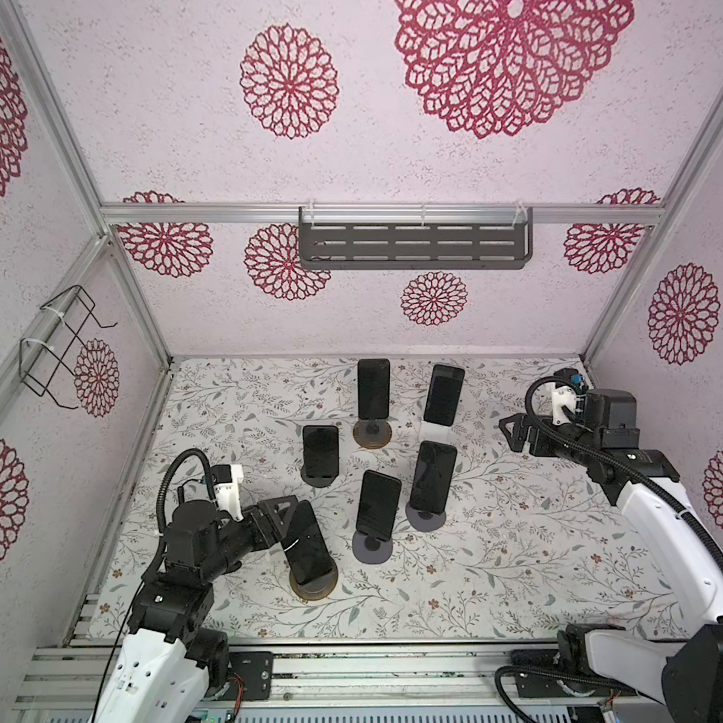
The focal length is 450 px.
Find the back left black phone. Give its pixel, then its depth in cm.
(373, 373), 96.4 cm
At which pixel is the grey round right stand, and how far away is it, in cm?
(422, 520), 93.7 cm
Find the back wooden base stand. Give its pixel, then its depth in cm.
(370, 434), 107.4 cm
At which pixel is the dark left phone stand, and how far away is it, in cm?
(314, 475), 96.1 cm
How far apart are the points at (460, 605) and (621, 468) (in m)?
0.428
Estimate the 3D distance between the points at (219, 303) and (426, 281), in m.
0.527
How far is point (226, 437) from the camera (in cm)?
107.5
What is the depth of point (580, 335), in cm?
124.9
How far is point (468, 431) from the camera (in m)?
1.090
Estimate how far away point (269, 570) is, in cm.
87.1
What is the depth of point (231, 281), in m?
1.097
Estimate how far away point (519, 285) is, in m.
1.120
